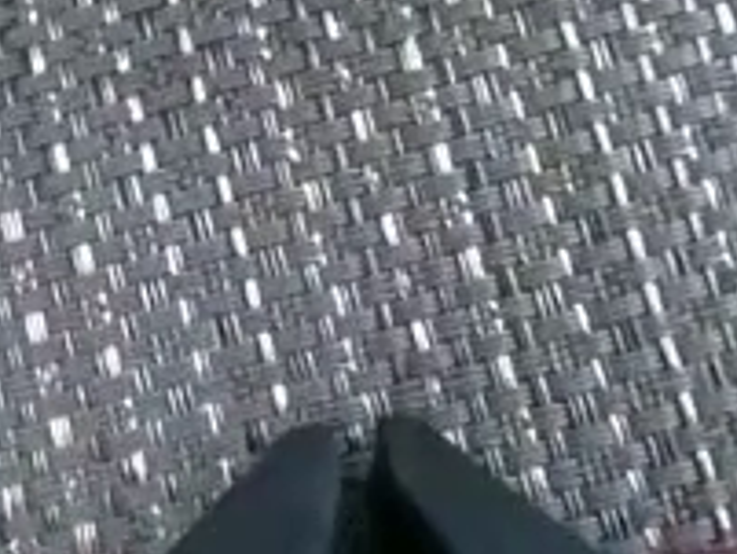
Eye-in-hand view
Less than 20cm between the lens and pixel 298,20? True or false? true
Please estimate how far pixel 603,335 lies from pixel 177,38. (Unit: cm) Just about 5.3cm.
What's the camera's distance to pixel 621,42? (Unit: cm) It's 12.3cm away.
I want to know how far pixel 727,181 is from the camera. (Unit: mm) Estimated at 120mm.
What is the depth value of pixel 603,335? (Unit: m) Around 0.117m.
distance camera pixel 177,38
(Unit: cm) It's roughly 12.6cm from the lens.
